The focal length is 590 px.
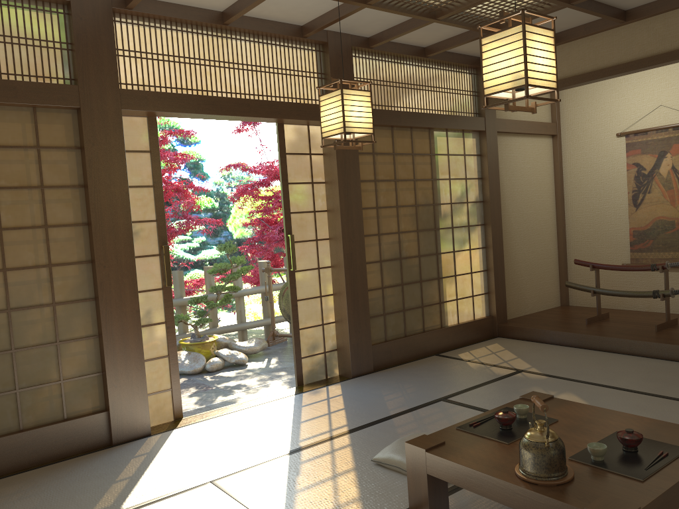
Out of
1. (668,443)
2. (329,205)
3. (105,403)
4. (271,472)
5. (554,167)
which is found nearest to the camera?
(668,443)

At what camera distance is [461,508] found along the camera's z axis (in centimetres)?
275

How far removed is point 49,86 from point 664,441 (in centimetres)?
387

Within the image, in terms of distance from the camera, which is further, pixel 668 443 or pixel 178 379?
pixel 178 379

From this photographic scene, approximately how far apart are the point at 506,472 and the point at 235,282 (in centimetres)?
564

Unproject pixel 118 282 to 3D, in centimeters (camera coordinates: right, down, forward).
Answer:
(-147, 18, 392)

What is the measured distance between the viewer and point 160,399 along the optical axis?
4.30 meters

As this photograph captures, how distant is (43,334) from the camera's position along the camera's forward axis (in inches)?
147

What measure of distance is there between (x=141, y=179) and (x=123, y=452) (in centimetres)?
186

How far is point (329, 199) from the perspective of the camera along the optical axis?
5.16 m

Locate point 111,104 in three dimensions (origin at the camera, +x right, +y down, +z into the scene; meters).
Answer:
(-1.51, -0.99, 3.89)

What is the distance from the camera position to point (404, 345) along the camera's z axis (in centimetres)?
559

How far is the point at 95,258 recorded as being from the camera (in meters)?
3.83

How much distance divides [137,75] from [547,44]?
283 centimetres

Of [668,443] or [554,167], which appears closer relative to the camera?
[668,443]

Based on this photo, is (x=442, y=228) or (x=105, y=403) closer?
(x=105, y=403)

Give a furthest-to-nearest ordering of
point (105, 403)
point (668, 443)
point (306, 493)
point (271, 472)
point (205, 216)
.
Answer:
point (205, 216), point (105, 403), point (271, 472), point (306, 493), point (668, 443)

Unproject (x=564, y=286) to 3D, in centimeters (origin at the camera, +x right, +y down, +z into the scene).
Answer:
(276, 39, 720)

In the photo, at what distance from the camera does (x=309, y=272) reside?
512 centimetres

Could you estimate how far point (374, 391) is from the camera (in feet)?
15.4

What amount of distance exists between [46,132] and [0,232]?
2.27 ft

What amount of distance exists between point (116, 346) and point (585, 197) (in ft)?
18.1

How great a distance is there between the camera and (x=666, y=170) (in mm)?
6208
